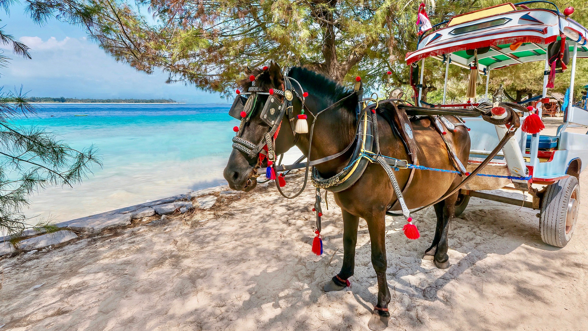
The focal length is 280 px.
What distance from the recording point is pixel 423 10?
385 cm

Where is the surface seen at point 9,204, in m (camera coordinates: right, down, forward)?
(-2.62, 0.36, 2.73)

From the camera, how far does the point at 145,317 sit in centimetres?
259

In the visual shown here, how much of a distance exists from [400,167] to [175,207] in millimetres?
4597

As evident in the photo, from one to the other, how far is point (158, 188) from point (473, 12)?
869 cm

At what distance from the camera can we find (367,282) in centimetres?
297

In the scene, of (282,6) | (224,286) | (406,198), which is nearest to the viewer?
(406,198)

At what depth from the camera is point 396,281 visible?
297 cm

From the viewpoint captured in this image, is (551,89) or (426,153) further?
(551,89)

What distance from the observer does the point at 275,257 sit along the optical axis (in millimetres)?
3584

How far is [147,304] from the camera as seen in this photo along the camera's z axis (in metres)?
2.78

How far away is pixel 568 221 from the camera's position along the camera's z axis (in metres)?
3.43

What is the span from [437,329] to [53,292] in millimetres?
3772

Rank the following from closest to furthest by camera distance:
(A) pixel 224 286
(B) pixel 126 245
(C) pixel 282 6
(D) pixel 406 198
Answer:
(D) pixel 406 198
(A) pixel 224 286
(B) pixel 126 245
(C) pixel 282 6

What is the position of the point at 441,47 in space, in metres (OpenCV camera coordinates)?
(1.77, -1.41, 3.22)

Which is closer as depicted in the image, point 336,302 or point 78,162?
point 336,302

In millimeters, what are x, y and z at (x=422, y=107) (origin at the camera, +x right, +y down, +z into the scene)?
(1224, -546, 2556)

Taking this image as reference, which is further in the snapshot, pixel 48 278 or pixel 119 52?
pixel 119 52

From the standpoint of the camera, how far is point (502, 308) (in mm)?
2461

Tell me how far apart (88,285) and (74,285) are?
14cm

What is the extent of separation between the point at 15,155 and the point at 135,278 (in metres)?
1.68

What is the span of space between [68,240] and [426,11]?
675 cm

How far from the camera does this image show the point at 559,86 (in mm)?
14805
